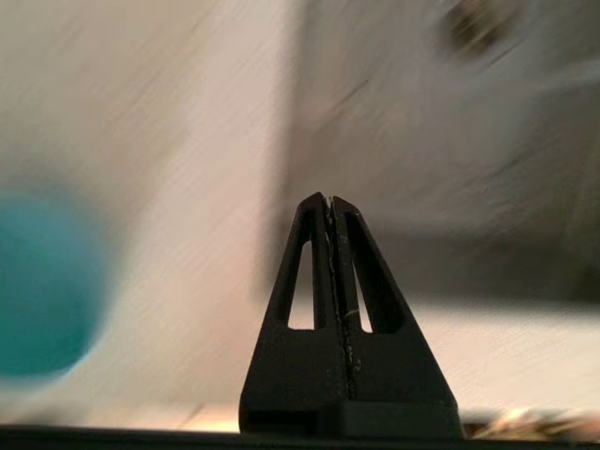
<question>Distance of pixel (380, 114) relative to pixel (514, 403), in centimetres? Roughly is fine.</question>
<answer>About 29 centimetres</answer>
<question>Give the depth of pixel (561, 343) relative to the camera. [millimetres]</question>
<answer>About 362 millimetres</answer>
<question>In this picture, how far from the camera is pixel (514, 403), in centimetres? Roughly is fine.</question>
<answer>About 37 centimetres</answer>
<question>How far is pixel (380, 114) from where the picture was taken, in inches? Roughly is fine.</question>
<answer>About 13 inches</answer>
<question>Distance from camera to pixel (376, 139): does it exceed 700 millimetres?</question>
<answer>Nope</answer>
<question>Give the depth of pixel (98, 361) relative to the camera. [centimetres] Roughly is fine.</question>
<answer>About 30 centimetres</answer>
